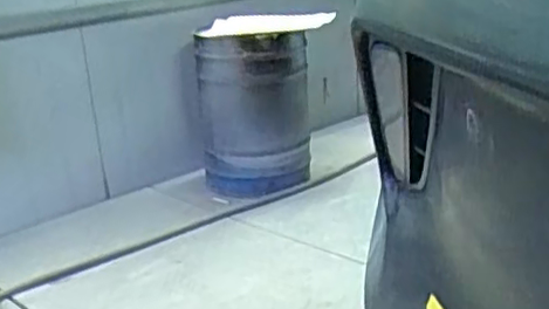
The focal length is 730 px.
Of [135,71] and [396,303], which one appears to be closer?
[396,303]

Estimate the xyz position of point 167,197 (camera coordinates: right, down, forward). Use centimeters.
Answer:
(-24.0, 9.7, 163.0)

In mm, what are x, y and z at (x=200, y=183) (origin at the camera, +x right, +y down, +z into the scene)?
(-167, 65, 1643)

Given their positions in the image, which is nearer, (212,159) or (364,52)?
(364,52)

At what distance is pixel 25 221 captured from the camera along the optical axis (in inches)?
61.68

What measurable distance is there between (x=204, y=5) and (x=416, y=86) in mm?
1467

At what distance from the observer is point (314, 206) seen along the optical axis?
1.587 m

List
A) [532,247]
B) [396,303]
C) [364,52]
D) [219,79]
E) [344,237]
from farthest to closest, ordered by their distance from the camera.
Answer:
1. [219,79]
2. [344,237]
3. [396,303]
4. [364,52]
5. [532,247]

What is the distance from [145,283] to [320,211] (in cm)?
42.9

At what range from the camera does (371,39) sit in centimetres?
41.7

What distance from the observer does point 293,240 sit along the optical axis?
4.591 ft

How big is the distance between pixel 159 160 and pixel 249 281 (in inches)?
19.48

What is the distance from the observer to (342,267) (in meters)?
1.279

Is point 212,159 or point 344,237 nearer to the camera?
point 344,237

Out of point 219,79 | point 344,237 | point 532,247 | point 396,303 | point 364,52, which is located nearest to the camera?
point 532,247

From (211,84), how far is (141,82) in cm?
15.9

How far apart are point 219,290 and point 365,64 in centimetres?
86.2

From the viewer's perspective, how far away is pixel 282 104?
1.598 meters

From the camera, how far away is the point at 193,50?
5.209 feet

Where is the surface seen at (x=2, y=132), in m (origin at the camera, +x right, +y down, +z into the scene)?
(-0.590, -0.046, 1.576)

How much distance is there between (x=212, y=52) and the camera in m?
1.574

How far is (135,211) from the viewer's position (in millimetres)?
1611

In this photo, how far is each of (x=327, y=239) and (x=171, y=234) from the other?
0.335m
